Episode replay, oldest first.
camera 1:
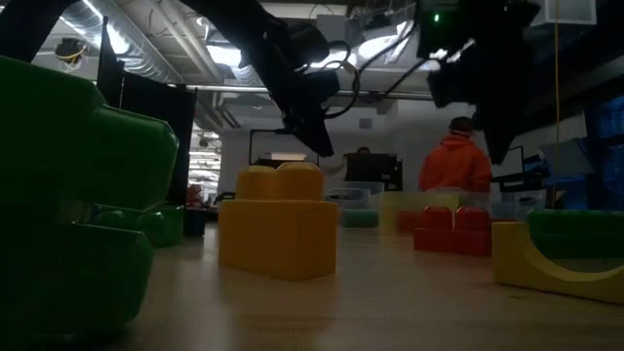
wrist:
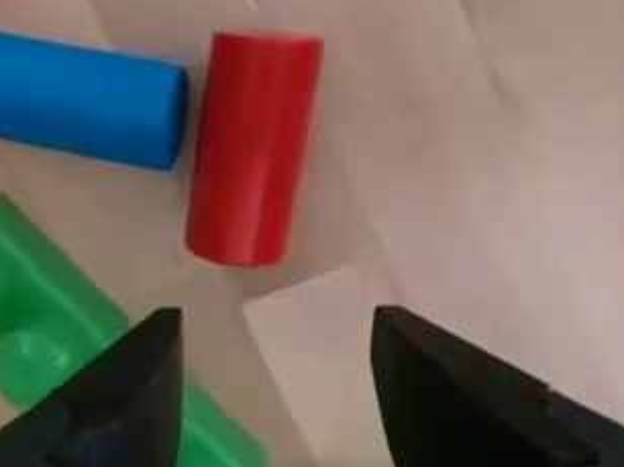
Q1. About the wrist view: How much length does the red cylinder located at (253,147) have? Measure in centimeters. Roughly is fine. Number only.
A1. 6

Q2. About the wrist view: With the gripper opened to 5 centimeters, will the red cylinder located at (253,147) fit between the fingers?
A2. yes

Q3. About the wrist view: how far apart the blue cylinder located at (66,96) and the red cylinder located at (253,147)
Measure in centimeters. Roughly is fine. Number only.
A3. 5

